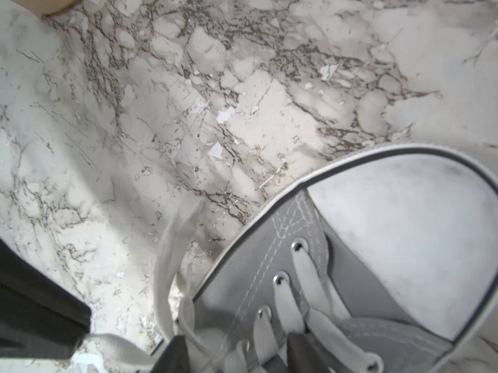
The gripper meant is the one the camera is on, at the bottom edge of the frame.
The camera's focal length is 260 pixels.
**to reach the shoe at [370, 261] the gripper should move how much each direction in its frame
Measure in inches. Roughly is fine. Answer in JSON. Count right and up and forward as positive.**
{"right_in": 2, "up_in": 1, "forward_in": 0}

